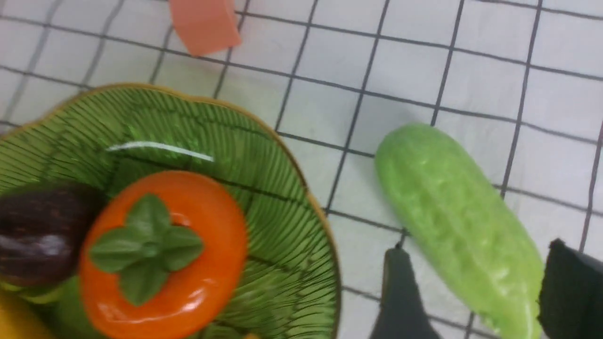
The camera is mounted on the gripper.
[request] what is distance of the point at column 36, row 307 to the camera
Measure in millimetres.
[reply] Around 256 mm.
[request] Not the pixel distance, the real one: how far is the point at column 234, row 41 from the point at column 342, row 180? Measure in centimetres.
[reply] 12.5 cm or so.
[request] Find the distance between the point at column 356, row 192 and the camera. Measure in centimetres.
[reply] Looks like 27.4 cm.
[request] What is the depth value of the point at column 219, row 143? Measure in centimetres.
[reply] 26.6 cm from the camera.
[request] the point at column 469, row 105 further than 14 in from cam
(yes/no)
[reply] no
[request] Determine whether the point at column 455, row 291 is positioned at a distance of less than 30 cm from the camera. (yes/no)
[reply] yes
